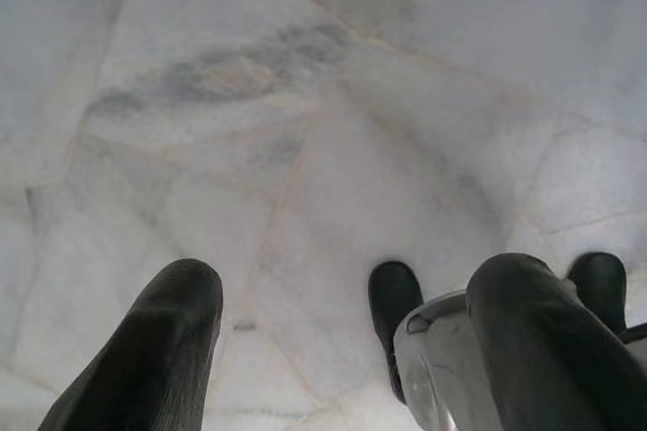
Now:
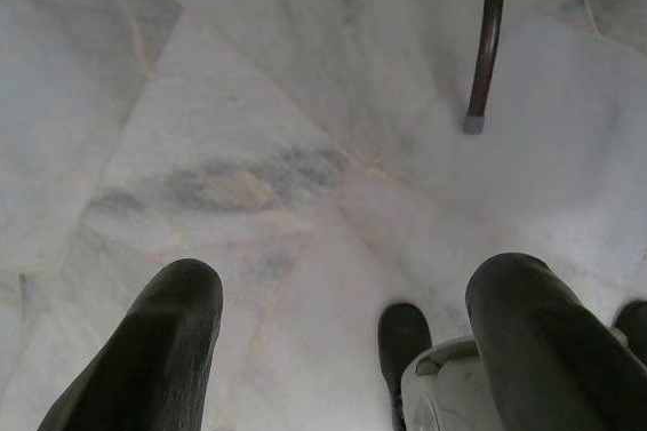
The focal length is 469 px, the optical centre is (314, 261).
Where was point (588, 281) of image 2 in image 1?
[604, 134]
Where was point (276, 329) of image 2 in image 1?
[288, 215]
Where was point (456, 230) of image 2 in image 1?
[464, 94]
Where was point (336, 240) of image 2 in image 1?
[342, 118]
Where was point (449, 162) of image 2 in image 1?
[452, 24]
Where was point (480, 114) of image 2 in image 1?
out of view
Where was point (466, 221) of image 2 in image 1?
[474, 83]
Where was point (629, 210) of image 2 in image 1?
[644, 55]
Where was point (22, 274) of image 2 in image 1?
[27, 189]
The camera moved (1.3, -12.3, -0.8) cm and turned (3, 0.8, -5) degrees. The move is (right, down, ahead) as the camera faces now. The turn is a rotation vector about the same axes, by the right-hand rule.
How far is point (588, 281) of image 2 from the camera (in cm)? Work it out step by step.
Match in image 1: (604, 134)
Lens distortion: small
Corrected for the turn = (604, 134) rotated by (-3, -0.8, 5) degrees = (601, 186)
Shift in y = 186 - 281 = -95 px
Pixels from centre = 186 - 261 = -75 px
Depth = (focal length · move down - pixels from centre · move ahead) / shift = (469 · (-12.3) - (-75) · (-0.8)) / (-95) = (-5768.7 - 60) / (-95) = -5828.7 / (-95) = 61.4 cm
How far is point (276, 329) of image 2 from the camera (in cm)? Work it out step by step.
Match in image 1: (288, 215)
Lens distortion: small
Corrected for the turn = (288, 215) rotated by (-3, -0.8, 5) degrees = (285, 237)
Shift in y = 237 - 329 = -92 px
Pixels from centre = 237 - 261 = -24 px
Depth = (focal length · move down - pixels from centre · move ahead) / shift = (469 · (-12.3) - (-24) · (-0.8)) / (-92) = (-5768.7 - 19.2) / (-92) = -5787.9 / (-92) = 62.9 cm
